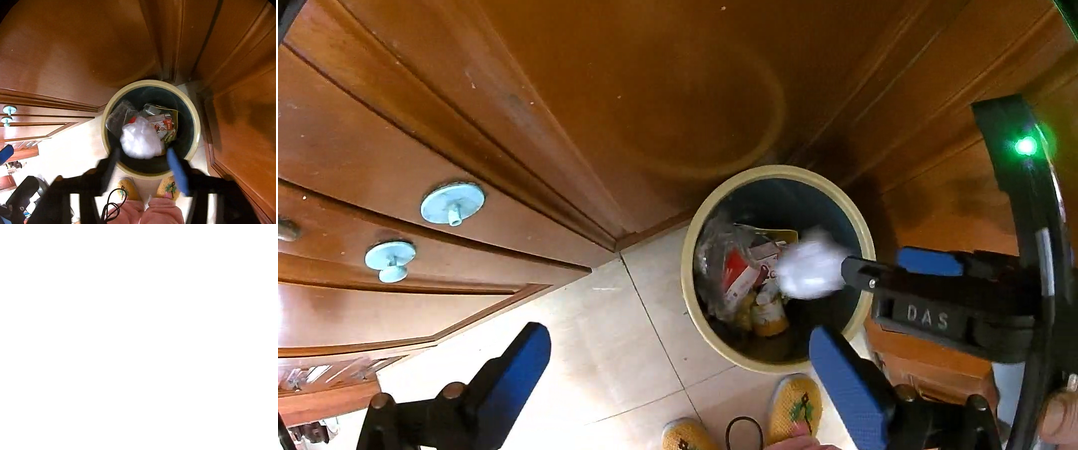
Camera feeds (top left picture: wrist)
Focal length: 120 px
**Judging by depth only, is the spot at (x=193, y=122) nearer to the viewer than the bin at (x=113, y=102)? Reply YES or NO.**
YES

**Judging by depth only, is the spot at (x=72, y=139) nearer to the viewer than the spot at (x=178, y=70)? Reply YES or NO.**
NO

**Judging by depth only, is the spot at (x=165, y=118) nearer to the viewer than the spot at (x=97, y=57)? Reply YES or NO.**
NO

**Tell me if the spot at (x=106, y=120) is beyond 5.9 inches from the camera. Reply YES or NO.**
YES

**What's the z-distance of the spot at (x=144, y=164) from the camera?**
The spot at (x=144, y=164) sits 12.0 inches from the camera.

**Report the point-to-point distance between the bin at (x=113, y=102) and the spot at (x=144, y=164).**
The Euclidean distance from the bin at (x=113, y=102) to the spot at (x=144, y=164) measures 7.5 inches.

